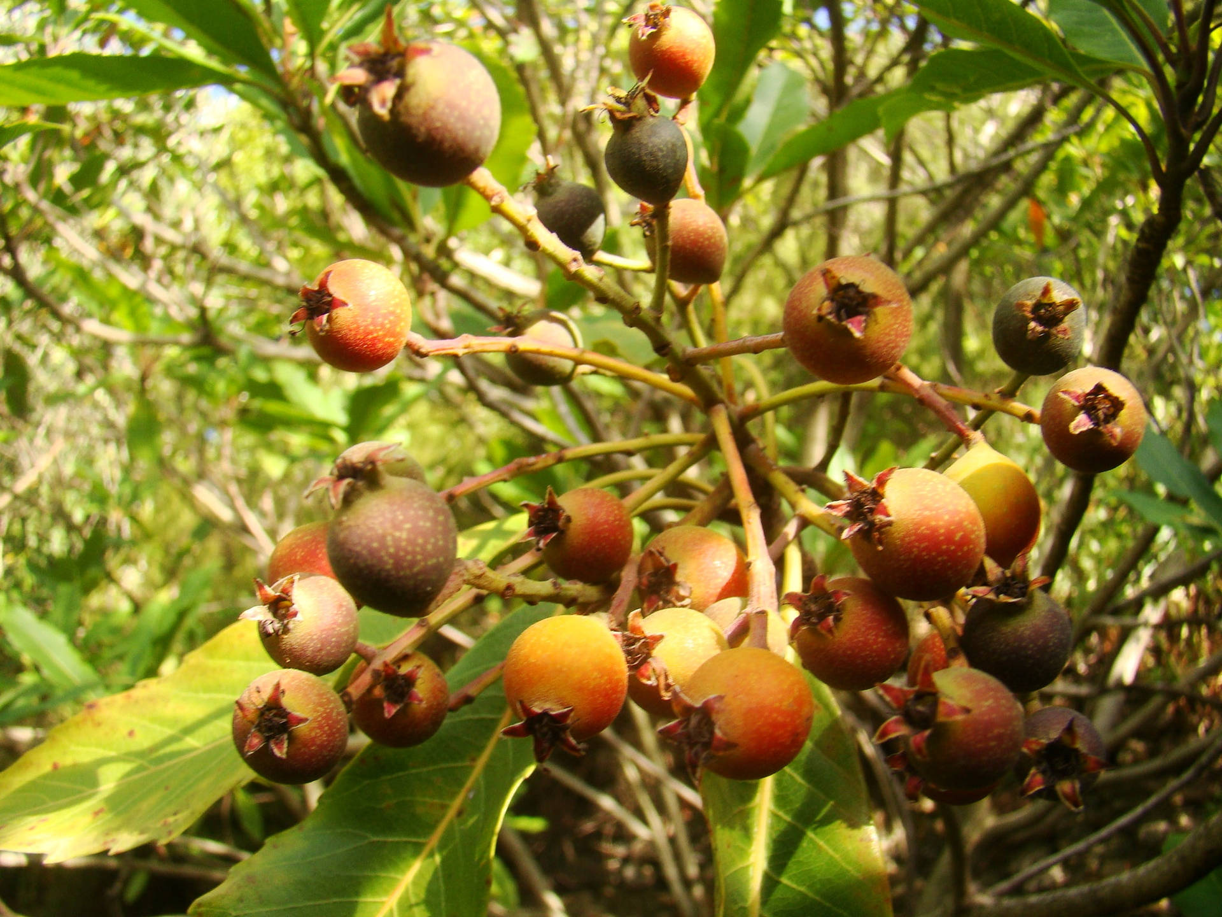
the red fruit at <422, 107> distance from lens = 10 centimetres
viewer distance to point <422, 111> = 10 centimetres
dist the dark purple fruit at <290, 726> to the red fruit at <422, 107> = 6 centimetres
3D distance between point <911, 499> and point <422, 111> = 6 centimetres
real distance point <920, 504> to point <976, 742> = 2 centimetres
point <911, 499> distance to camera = 11 centimetres
